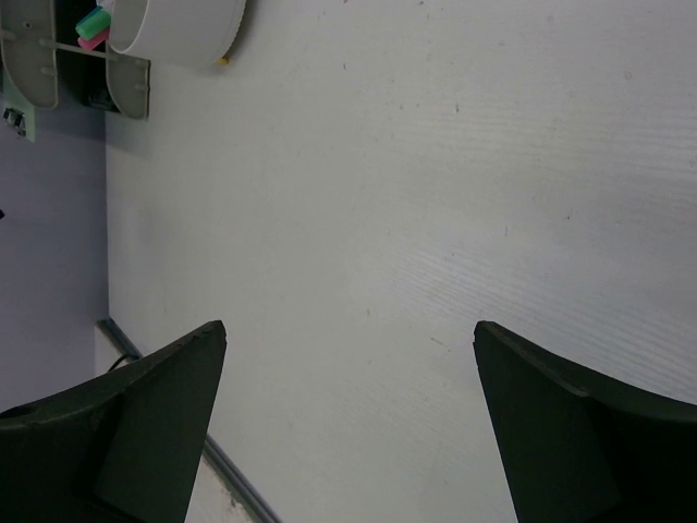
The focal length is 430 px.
Of the surface at (613, 300) and the surface at (119, 382), the one in front from the camera's view is the surface at (119, 382).
Between the surface at (500, 465) and the surface at (514, 438), the one more in the foreground is the surface at (514, 438).
The distance from the camera to the surface at (401, 44) is 279 mm.
The camera is separated from the surface at (515, 34) by 226 mm.
Taking depth into account, the surface at (500, 465) and the surface at (401, 44) are 275 mm apart.
